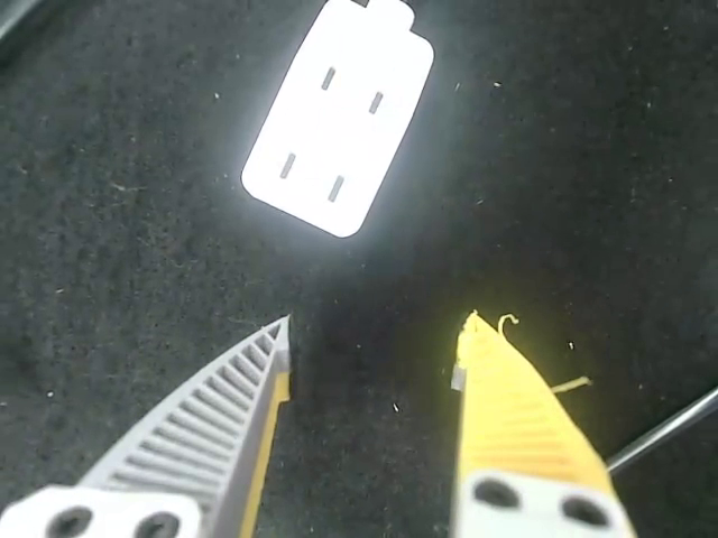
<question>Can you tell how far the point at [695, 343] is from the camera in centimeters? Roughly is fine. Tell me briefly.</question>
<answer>14 centimeters.</answer>
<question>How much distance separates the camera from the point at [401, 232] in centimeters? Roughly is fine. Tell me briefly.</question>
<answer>The depth is 14 centimeters.</answer>
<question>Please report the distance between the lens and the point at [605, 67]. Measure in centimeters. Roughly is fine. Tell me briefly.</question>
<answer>The depth is 13 centimeters.</answer>
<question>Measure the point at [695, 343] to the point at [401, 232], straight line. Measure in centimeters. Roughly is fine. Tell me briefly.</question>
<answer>My estimate is 9 centimeters.</answer>
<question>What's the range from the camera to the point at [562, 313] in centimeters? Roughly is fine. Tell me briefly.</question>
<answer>Roughly 14 centimeters.</answer>
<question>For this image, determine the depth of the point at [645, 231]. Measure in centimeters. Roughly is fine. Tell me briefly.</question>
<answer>The camera is 14 centimeters from the point at [645, 231].</answer>
